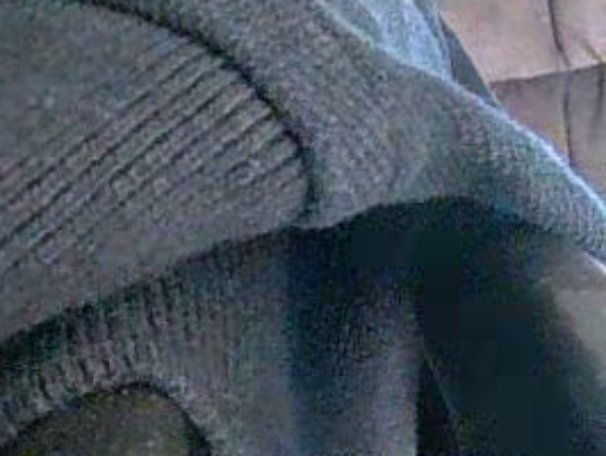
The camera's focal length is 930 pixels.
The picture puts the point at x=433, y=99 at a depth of 0.078 m.
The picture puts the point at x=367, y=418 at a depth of 0.099 m.
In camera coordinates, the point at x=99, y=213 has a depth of 0.060 m.
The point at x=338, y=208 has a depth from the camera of 0.068 m.
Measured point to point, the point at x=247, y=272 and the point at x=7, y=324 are 0.025 m apart.
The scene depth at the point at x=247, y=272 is 0.079 m.
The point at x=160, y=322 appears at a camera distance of 0.068 m.
